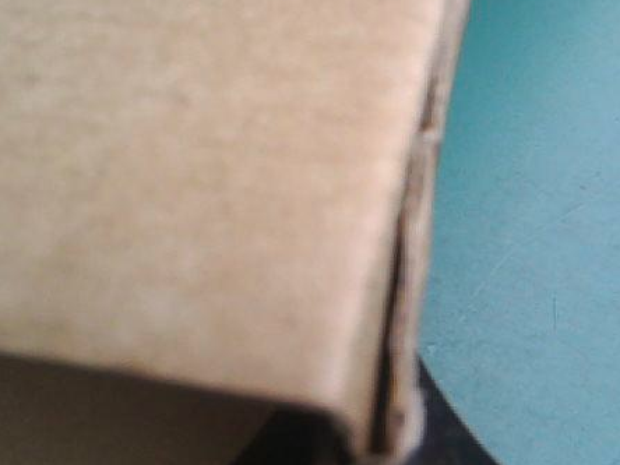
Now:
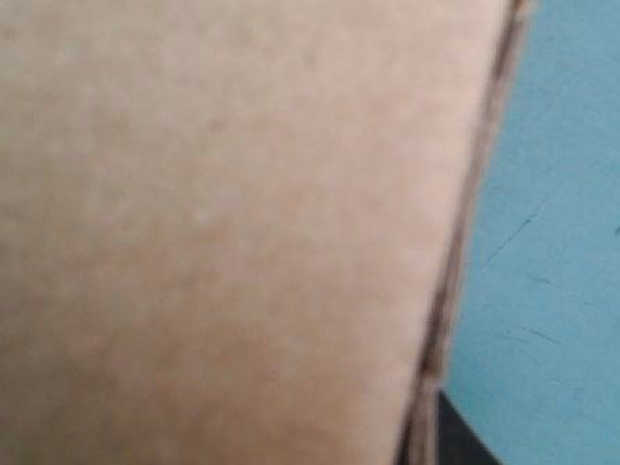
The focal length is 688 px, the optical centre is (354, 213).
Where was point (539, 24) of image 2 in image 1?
[615, 261]
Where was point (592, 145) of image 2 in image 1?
out of view
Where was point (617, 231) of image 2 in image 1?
out of view
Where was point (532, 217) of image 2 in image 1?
out of view
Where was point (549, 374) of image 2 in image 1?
out of view
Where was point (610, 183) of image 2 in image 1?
out of view
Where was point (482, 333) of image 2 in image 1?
out of view
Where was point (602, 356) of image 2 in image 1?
out of view
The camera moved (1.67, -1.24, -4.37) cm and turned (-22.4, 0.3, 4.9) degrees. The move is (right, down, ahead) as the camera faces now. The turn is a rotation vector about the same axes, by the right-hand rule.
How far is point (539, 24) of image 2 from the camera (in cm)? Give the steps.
Match in image 1: (615, 261)
Lens distortion: small
Corrected for the turn = (615, 261) rotated by (22.4, -0.3, -4.9) degrees = (617, -40)
Disparity in x = 617 - 539 = 78 px
Pixels from centre = 617 - 354 = 263 px
Depth = (focal length × move right - pixels from centre × move ahead) / disparity = (688 × 1.67 - 263 × (-4.37)) / 78 = (1148.96 - (-1149.31)) / 78 = 2298.27 / 78 = 29.5 cm
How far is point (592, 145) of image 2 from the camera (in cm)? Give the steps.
Match in image 1: out of view, so can't triangulate
Depth ≈ 28.9 cm
